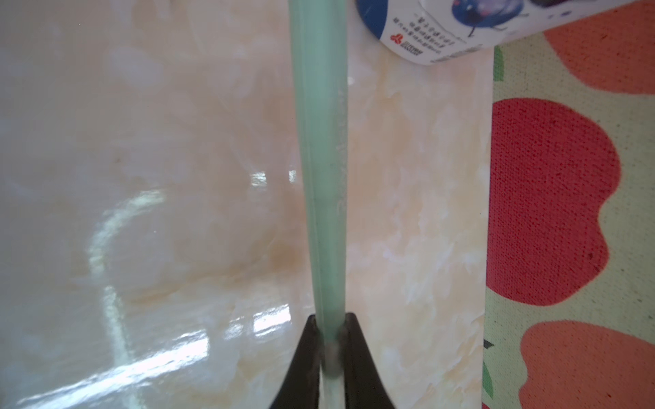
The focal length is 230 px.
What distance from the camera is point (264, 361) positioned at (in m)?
0.12

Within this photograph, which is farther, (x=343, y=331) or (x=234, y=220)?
(x=234, y=220)

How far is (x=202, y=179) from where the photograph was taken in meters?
0.10

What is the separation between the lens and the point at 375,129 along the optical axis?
131 millimetres

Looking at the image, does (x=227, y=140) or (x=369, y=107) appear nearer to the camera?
(x=227, y=140)

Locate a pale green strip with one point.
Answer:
(318,160)

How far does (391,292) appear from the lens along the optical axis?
151mm

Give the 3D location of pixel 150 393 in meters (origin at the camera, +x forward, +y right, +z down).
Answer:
(0.100, -0.078, 0.080)

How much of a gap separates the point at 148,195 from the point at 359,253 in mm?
106

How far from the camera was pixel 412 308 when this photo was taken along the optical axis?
0.528ft

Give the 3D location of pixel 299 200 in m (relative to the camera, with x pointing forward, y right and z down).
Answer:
(0.117, -0.015, 0.001)

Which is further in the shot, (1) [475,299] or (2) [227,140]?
(1) [475,299]

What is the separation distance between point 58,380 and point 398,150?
17.8cm

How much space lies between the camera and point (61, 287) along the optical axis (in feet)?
0.28

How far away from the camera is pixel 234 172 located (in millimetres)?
103

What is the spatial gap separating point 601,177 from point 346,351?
0.23 meters

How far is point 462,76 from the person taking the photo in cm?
15.3

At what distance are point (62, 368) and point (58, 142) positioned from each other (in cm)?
7.9
